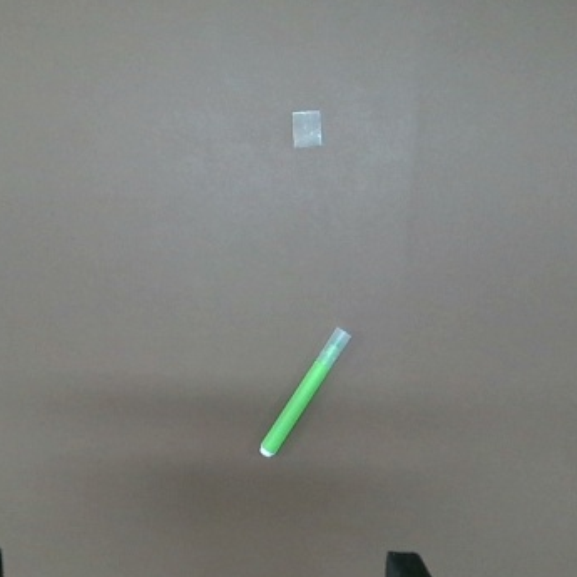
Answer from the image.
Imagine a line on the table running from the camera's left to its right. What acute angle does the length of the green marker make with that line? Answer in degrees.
about 57 degrees
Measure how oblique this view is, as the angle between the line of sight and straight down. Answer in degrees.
about 3 degrees
